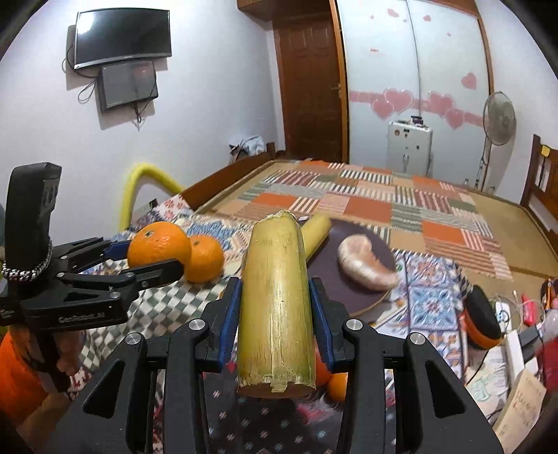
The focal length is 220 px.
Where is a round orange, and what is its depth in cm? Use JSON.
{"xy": [208, 257], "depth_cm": 26.0}
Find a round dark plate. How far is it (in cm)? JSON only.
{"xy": [357, 298], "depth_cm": 21.3}
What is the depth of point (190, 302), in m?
0.25
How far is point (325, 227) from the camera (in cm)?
29.9
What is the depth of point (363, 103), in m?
1.61
